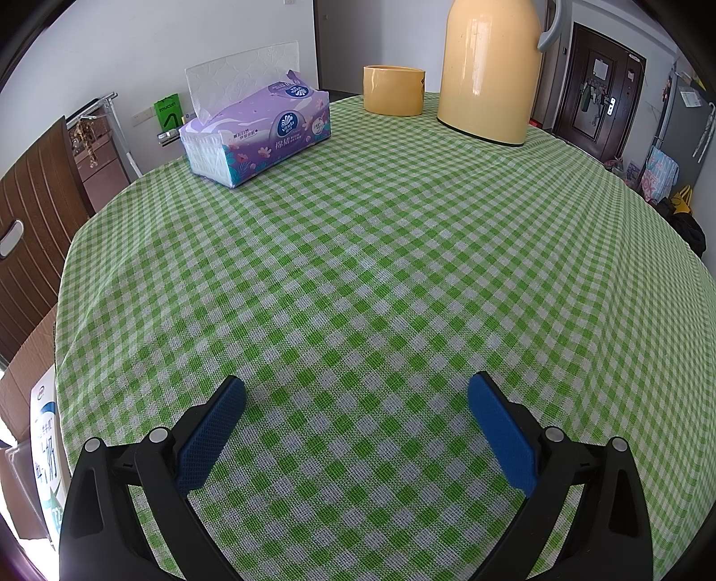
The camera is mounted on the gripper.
(1) Does point [260, 91] fall at a range of less than 300 mm from the camera?
Solution: Yes
(2) Does point [388, 94] fall at a range of less than 520 mm from the camera?
Solution: Yes
(3) Does point [458, 282] fall at a range of less than 69 mm from the camera?
Solution: No
